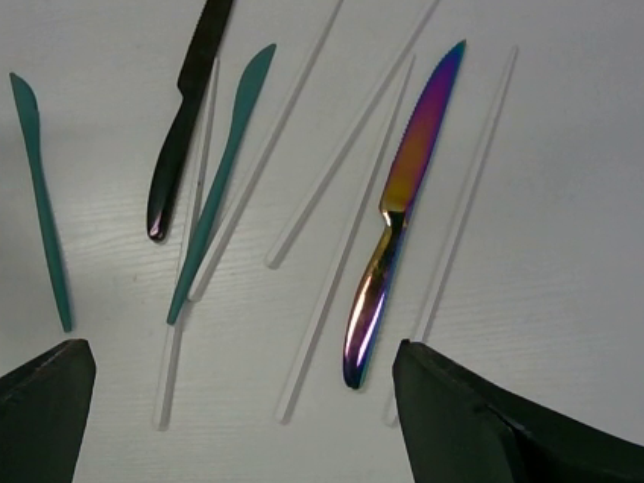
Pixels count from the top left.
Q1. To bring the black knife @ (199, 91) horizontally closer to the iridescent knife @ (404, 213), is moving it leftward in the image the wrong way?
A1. Yes.

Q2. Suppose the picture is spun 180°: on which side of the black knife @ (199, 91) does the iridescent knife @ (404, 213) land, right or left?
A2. Left.

